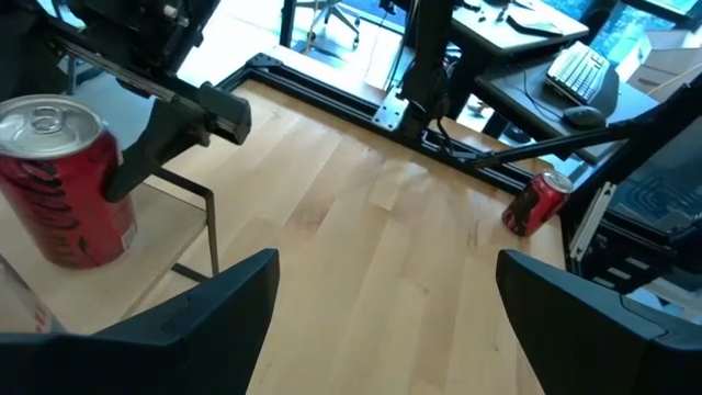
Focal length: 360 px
**The red can located at column 59, row 149, left or right of the fingertips, and how much?**
Roughly 0.181 m left for the red can located at column 59, row 149.

**Still short of the red can located at column 59, row 149 after the jaws advance 0.3 m straight ahead? Write 1 for yes and 0 for no.**
0

**Using the camera on my hand, how far up or down is the red can located at column 59, row 149 from where I point?**
Should be 0.014 m up.

